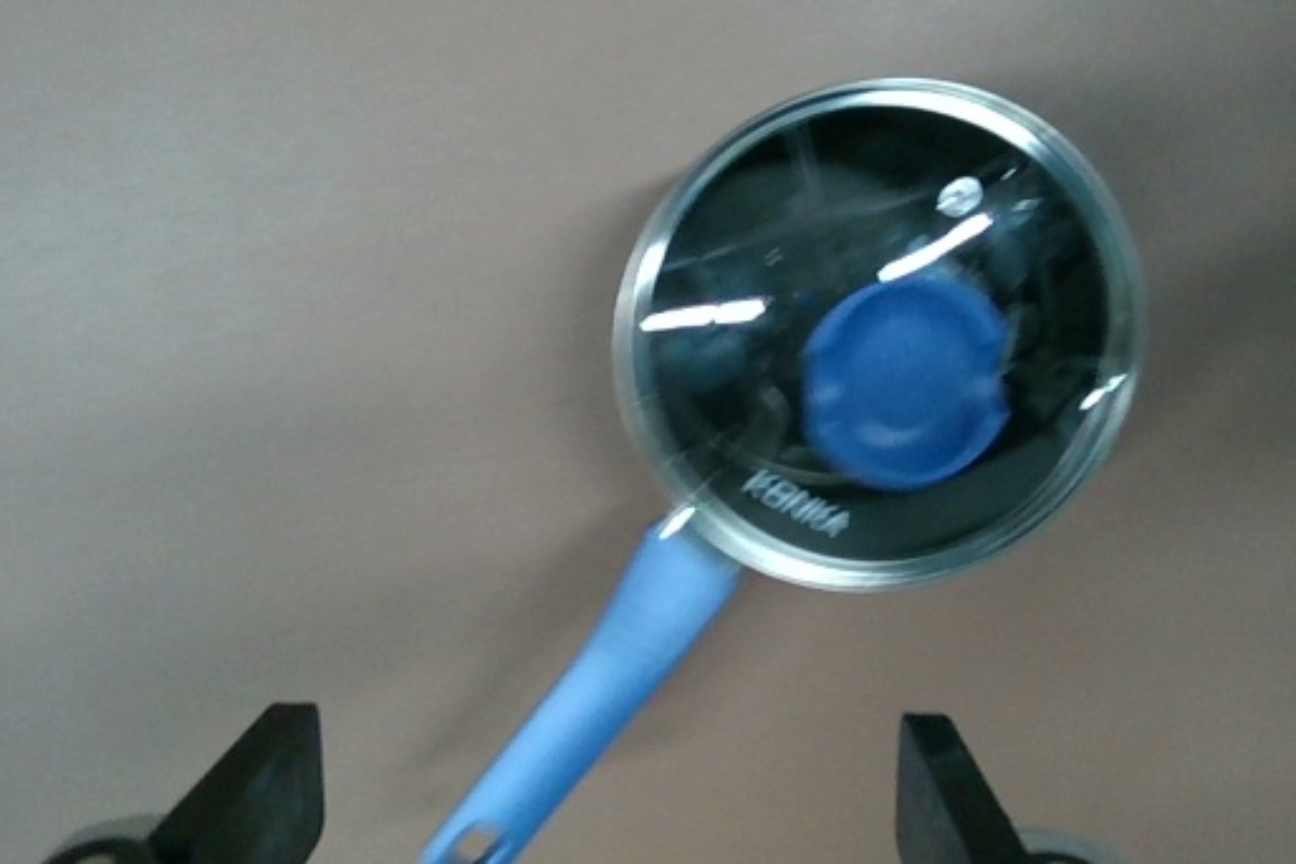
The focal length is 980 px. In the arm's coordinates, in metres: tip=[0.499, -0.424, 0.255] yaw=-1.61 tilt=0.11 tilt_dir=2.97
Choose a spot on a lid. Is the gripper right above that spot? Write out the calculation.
Lid: pixel (880, 317)
Spot straight below the gripper: (650, 474)
Gap right in the picture ≈ 0.069 m
Gap up in the picture ≈ 0.060 m
Picture right, in the arm's axes = (cos(yaw), sin(yaw)) = (cos(-1.61), sin(-1.61)) = (-0.039, -0.999)
Picture up, in the arm's axes = (-sin(yaw), cos(yaw)) = (0.999, -0.039)
Move = gap right × picture right + gap up × picture up = 0.069 × (-0.039, -0.999) + 0.060 × (0.999, -0.039) = (0.057, -0.071) m
Goal = tip + move = (0.499, -0.424) + (0.057, -0.071) = (0.556, -0.495) m
Length of the move = √(0.057² + (-0.071)²) = 0.091 m
Lined up (within 0.02 m)? 0.091 ≥ 0.02, so no
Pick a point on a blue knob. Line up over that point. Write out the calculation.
Blue knob: pixel (903, 360)
Spot straight below the gripper: (650, 474)
Gap right in the picture ≈ 0.075 m
Gap up in the picture ≈ 0.047 m
Picture right, in the arm's axes = (cos(yaw), sin(yaw)) = (cos(-1.61), sin(-1.61)) = (-0.039, -0.999)
Picture up, in the arm's axes = (-sin(yaw), cos(yaw)) = (0.999, -0.039)
Move = gap right × picture right + gap up × picture up = 0.075 × (-0.039, -0.999) + 0.047 × (0.999, -0.039) = (0.044, -0.077) m
Goal = tip + move = (0.499, -0.424) + (0.044, -0.077) = (0.543, -0.501) m
Length of the move = √(0.044² + (-0.077)²) = 0.089 m
Lined up before the move (within 0.02 m)? 0.089 ≥ 0.02, so no
